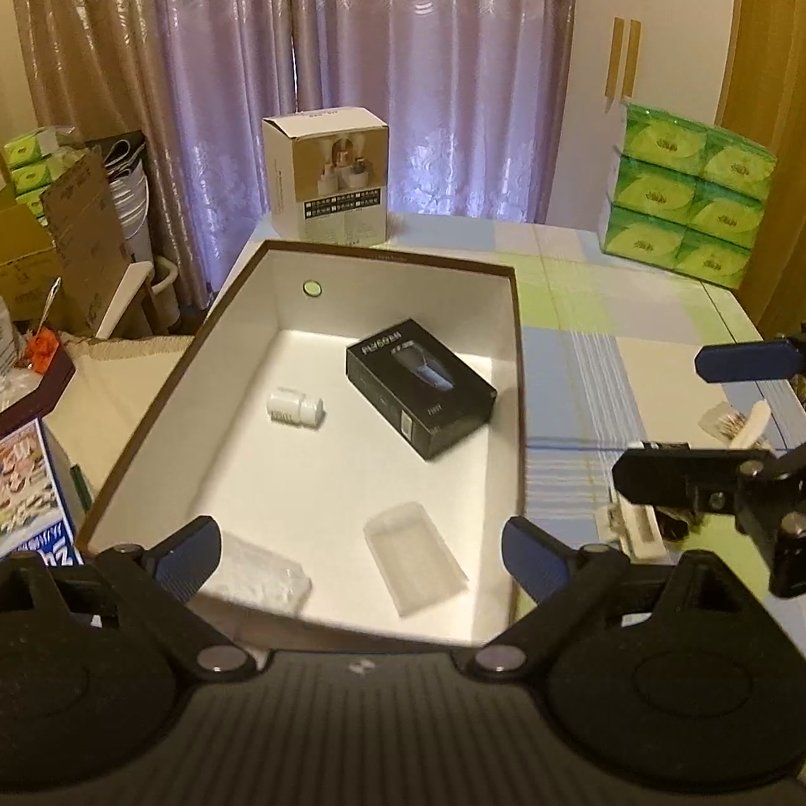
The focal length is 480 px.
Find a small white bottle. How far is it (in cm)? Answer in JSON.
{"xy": [296, 408], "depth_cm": 40.5}
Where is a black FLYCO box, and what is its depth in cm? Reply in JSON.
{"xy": [420, 386], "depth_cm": 38.9}
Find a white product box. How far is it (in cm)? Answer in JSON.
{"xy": [328, 176], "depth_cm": 49.6}
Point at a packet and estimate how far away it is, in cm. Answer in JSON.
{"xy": [739, 421], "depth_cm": 38.7}
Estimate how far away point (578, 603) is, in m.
0.07
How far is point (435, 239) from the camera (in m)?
0.63
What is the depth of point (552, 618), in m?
0.07
